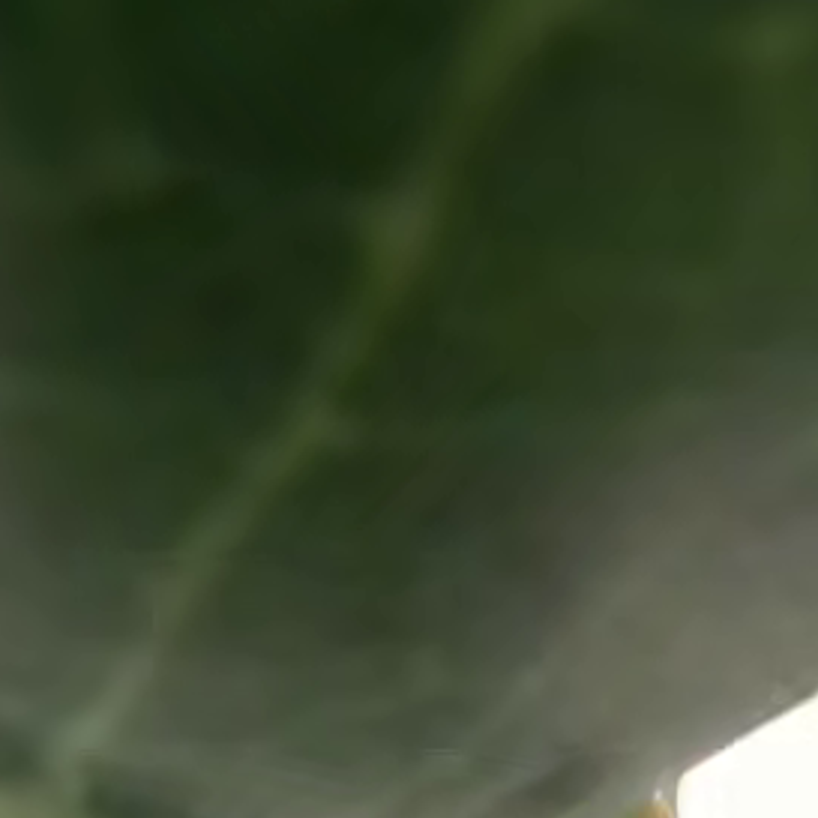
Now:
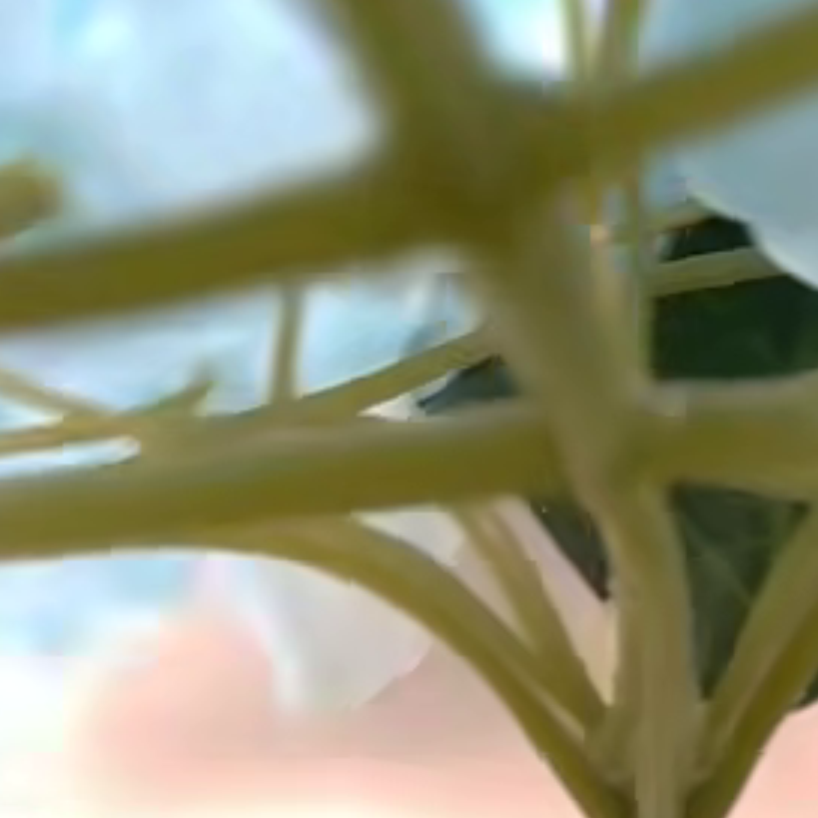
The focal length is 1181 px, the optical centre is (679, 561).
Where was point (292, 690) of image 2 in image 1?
out of view
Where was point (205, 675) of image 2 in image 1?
out of view
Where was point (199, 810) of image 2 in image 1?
out of view
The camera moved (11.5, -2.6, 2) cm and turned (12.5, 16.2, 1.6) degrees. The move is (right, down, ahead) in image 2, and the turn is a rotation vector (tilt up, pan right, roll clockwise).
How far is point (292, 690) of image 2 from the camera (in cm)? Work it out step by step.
Same point in image 1: out of view, so can't triangulate
Depth ≈ 13.9 cm
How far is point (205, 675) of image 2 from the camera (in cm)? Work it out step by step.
Same point in image 1: out of view, so can't triangulate
Depth ≈ 13.7 cm
